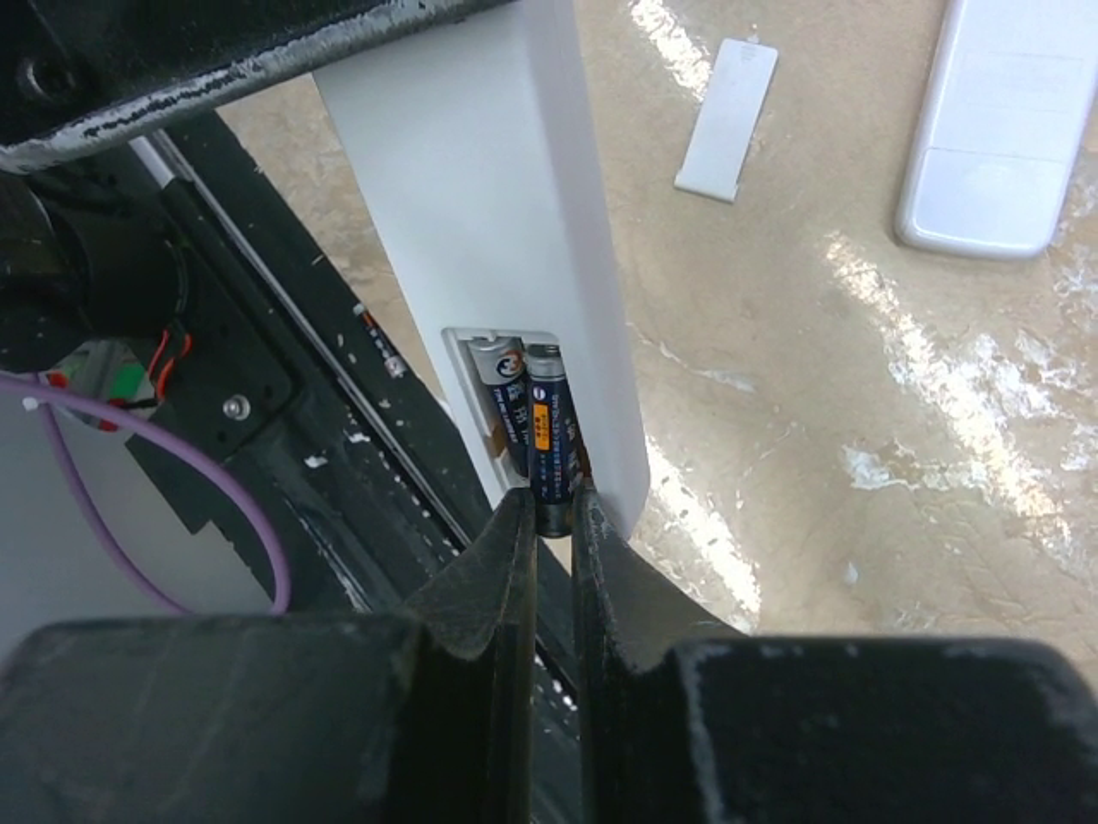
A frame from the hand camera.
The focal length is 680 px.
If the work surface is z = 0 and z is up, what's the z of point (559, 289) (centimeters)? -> 19.7
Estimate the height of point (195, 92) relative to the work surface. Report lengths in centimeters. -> 22.8
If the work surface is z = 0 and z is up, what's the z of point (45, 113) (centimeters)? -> 22.9
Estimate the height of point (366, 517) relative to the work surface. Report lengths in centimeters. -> 0.0
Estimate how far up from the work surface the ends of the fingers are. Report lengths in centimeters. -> 16.5
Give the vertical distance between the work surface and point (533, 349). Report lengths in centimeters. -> 18.4
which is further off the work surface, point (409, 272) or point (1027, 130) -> point (409, 272)
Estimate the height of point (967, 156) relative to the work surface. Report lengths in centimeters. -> 1.9
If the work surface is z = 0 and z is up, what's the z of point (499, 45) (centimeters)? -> 21.9
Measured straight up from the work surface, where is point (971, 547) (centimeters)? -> 0.0
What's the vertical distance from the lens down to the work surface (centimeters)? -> 30.5
